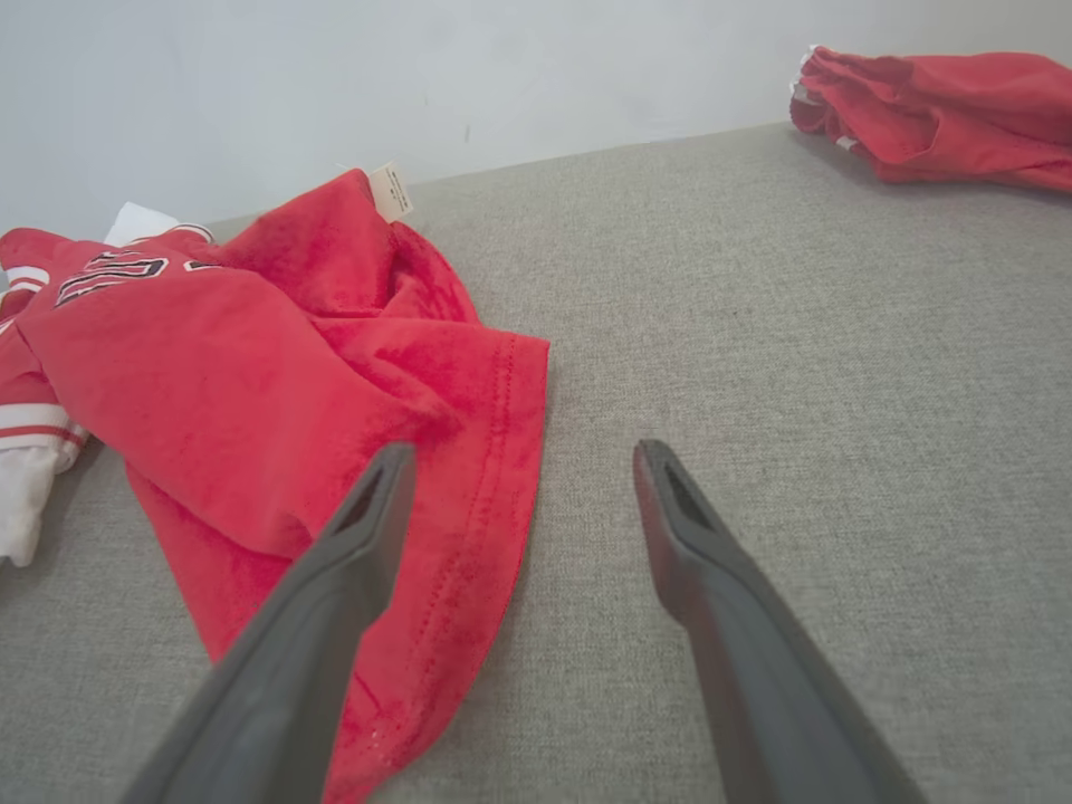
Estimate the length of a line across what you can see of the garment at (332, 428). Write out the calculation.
Physical size ≈ 13.2 cm
Endpoints: (157, 532), (496, 331)
Size in the image = sqrt((496 - 157)^2 + (532 - 331)^2) = 394 px
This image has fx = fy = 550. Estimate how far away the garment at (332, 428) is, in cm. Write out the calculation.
Distance = focal length * physical size / size in the image = 550 * 13.2 / 394 = 18.4 cm
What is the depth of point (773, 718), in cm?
5.9
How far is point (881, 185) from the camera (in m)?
0.268
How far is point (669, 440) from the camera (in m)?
0.173
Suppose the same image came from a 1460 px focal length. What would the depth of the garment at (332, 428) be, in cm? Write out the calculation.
Distance = focal length * physical size / size in the image = 1460 * 13.2 / 394 = 48.9 cm
